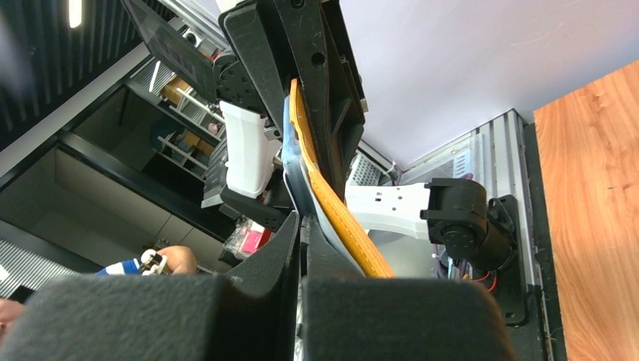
What's the range from the camera to pixel x=340, y=49? Measure in millimeters. Return JSON.

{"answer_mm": 208}

Distance of pixel x=579, y=41 from the lens? Measure in millimeters. Return JSON.

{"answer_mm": 497}

Estimate depth: pixel x=423, y=233. Measure in millimeters. Return JSON.

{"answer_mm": 416}

